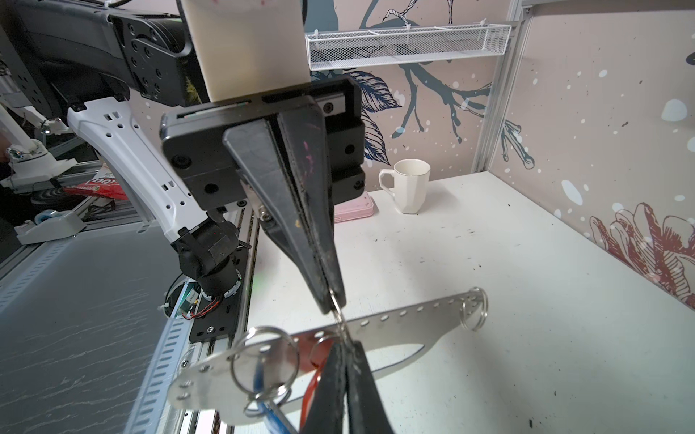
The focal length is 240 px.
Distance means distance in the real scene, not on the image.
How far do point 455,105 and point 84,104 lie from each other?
78.8 centimetres

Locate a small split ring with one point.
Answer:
(337, 314)

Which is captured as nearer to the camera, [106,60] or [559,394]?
[106,60]

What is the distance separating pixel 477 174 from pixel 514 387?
578 millimetres

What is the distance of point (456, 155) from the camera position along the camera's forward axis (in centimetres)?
80.2

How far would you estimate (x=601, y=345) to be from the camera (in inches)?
13.93

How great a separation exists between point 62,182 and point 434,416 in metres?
1.34

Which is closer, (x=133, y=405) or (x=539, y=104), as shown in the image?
(x=133, y=405)

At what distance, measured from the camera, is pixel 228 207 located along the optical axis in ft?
0.50

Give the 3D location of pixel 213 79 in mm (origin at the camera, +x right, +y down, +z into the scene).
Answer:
(-61, -57, 111)

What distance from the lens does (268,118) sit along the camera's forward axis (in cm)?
11.0

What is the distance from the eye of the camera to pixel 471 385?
1.067 feet

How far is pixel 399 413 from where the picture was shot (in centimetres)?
30.7

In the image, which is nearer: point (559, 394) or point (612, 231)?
point (559, 394)

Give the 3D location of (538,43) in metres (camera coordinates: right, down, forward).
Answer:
(0.470, -0.388, 0.596)

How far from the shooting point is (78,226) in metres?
0.65

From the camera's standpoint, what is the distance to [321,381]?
72mm

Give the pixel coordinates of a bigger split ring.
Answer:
(262, 396)

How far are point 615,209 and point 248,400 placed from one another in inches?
28.31
